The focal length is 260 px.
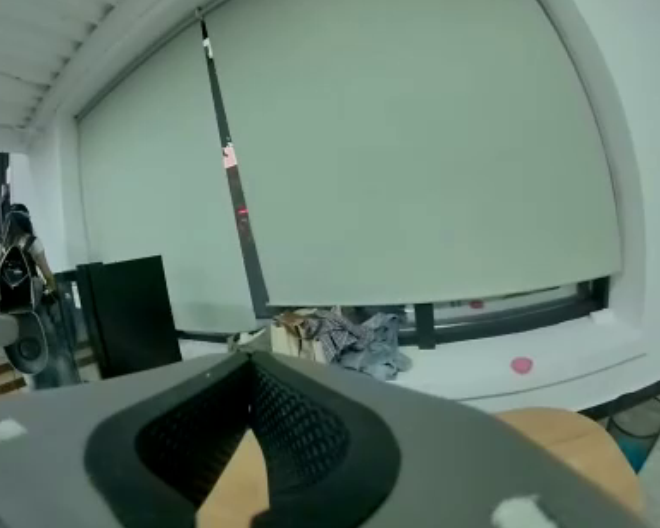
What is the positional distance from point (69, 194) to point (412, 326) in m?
2.754

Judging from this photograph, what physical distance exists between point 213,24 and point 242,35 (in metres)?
0.261

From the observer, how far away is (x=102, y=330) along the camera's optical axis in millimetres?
684

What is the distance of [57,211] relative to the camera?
4.616 ft

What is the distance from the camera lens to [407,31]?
861mm

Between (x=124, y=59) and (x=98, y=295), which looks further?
(x=124, y=59)

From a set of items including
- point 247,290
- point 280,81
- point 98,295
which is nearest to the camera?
point 98,295

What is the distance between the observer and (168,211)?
134.2 centimetres

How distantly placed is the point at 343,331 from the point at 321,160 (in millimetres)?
733

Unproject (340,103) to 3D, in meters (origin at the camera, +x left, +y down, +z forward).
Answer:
(-0.077, -0.690, 1.015)

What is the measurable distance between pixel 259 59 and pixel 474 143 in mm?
1075

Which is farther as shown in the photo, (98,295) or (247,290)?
(247,290)

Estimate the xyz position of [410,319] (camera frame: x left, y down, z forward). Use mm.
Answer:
(-390, 269, 1283)

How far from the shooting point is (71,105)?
1224 mm

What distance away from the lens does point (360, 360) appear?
3.408 ft

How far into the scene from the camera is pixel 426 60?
885mm

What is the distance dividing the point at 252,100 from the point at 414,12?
0.871 metres

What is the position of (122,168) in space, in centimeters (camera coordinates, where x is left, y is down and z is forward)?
(147.2, -66.9, 136.6)

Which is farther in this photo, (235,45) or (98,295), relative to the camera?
(235,45)

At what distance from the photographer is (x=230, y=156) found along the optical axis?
1.201 m

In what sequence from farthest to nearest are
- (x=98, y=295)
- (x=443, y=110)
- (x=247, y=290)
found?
(x=247, y=290) → (x=443, y=110) → (x=98, y=295)

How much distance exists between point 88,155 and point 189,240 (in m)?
1.462

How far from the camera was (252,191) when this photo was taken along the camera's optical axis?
4.055 ft
